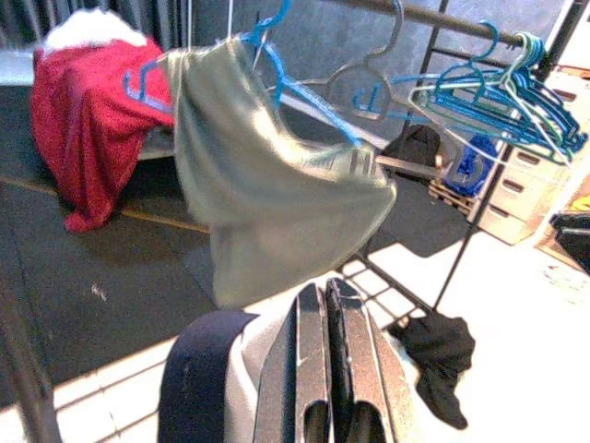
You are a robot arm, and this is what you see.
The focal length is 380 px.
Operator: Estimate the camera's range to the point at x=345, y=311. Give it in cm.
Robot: 8.8
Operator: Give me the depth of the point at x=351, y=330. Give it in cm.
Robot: 8.2
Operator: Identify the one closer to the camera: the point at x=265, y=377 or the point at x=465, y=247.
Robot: point at x=265, y=377
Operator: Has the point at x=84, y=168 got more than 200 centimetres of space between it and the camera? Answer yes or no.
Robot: no
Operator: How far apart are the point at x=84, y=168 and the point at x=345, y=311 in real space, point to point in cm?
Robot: 147.8
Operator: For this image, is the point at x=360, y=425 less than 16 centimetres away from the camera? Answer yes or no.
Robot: yes
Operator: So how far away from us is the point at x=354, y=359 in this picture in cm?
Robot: 7.5
